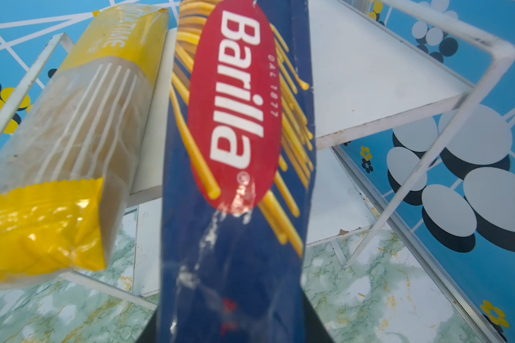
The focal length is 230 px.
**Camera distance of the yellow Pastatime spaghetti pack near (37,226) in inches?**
About 3.1 inches.

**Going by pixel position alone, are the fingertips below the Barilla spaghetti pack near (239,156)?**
Yes.

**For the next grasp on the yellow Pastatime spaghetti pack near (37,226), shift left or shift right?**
Left.

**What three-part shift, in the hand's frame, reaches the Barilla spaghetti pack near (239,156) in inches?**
0.1 inches to the right, 2.3 inches up, 0.3 inches back.

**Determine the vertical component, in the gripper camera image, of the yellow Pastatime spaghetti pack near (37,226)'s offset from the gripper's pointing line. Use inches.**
1.1 inches up.

